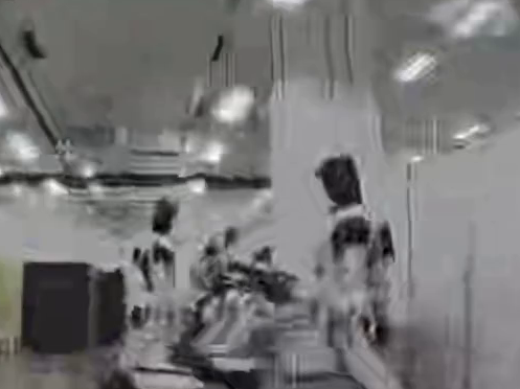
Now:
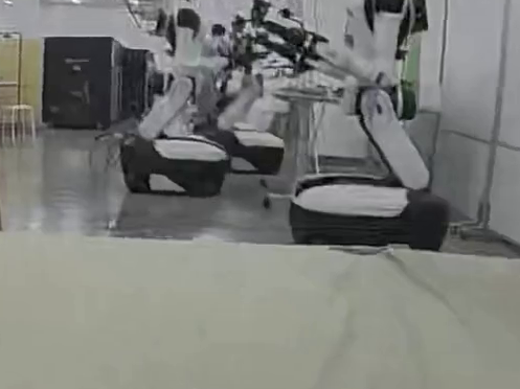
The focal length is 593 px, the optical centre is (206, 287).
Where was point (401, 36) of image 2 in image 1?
[369, 265]
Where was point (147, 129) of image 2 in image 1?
[125, 361]
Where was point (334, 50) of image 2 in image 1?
[305, 285]
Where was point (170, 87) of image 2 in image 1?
[147, 319]
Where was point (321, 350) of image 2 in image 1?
out of view
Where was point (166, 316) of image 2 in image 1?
out of view
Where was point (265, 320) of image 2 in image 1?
out of view
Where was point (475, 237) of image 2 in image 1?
out of view
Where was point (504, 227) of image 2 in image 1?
out of view
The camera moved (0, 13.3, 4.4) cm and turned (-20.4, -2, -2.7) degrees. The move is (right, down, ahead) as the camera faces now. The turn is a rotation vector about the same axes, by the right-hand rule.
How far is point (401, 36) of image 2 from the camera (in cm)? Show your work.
Match in image 1: (369, 265)
Lens distortion: too large to triangulate
Estimated depth ≈ 221.5 cm
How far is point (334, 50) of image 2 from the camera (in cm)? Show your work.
Match in image 1: (305, 285)
Lens distortion: too large to triangulate
Estimated depth ≈ 218.9 cm
